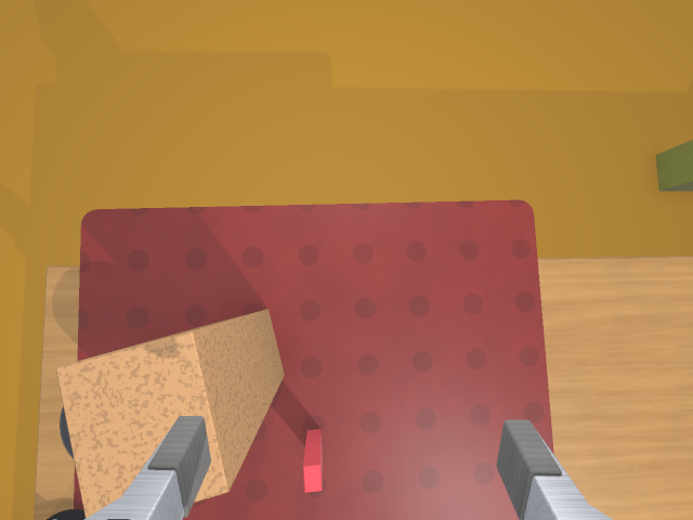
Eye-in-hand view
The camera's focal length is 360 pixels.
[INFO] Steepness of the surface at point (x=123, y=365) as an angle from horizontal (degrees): 0 deg
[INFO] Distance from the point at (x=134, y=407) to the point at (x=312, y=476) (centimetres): 18.8 centimetres
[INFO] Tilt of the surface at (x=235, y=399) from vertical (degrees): 0 deg
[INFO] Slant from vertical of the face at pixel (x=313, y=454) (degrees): 0 deg
